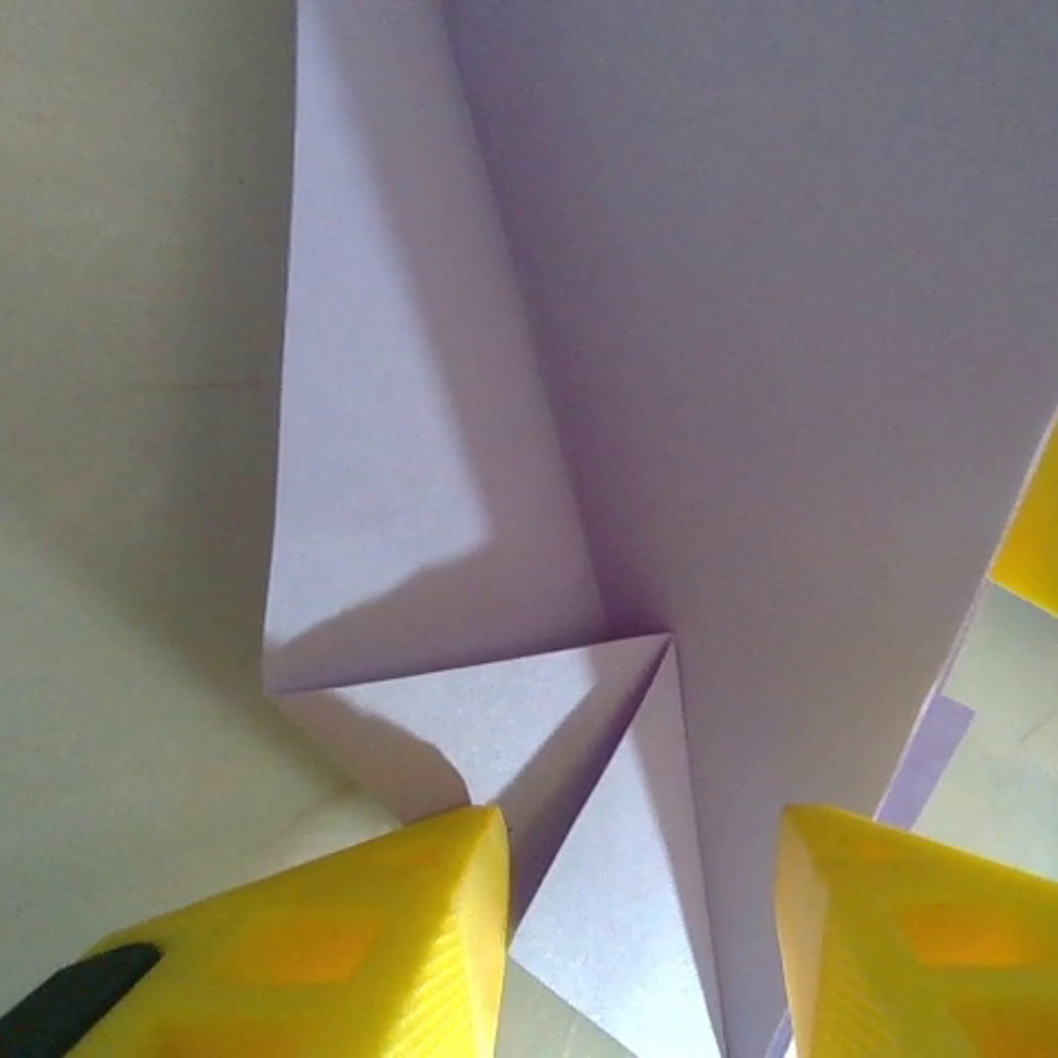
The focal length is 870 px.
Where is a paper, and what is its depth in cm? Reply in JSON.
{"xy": [638, 441], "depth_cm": 10.4}
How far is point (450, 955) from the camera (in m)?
0.07
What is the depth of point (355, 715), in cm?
9.5
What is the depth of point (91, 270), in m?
0.08
